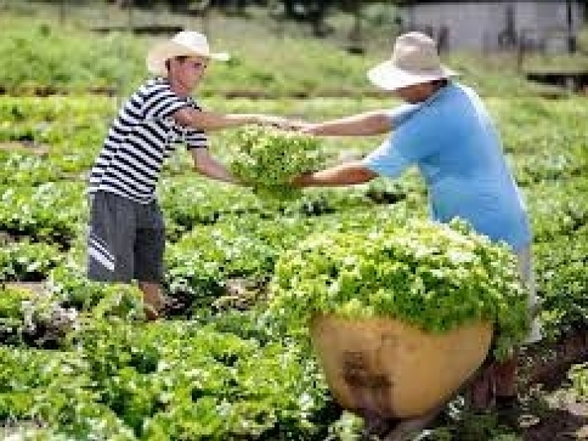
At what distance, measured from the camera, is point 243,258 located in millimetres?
11375

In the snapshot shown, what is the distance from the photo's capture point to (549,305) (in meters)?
10.2

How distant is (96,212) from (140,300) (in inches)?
41.0

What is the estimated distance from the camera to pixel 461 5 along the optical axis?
59594 millimetres

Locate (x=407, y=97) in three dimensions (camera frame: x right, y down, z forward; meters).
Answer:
(0.71, -0.77, 8.35)

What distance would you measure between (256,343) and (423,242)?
5.59ft

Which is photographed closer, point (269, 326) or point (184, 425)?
point (184, 425)

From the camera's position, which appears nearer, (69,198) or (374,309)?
(374,309)

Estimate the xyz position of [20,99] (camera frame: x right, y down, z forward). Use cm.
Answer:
(-528, -234, 2578)

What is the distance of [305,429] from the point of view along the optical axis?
24.3 ft

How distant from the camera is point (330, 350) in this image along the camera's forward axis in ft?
24.3

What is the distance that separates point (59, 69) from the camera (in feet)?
101

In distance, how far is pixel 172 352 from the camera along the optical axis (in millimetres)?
8141

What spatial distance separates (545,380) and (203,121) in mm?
3001

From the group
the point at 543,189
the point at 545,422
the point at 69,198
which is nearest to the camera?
the point at 545,422

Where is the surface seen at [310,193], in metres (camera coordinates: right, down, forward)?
(0.19, -0.32, 15.56)

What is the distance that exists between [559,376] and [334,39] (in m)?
41.7

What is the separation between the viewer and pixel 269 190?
29.7ft

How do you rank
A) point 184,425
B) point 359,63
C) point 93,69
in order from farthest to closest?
1. point 359,63
2. point 93,69
3. point 184,425

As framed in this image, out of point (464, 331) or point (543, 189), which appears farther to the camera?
point (543, 189)

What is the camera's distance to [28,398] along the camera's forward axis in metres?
7.19

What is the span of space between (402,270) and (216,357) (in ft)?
5.34

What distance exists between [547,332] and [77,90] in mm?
21147
